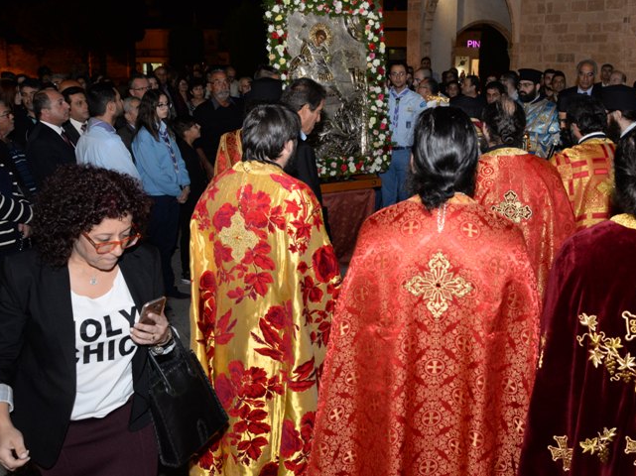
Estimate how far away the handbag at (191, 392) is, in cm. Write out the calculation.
Edges: (175, 331), (199, 456)
True size ~ 34.9 cm
Size in pixels = sqrt((199 - 175)**2 + (456 - 331)**2) = 127 px
Focal length ~ 630 px
Distance = focal length * true size / size in pixels = 630 * 34.9 / 127 = 173.1 cm
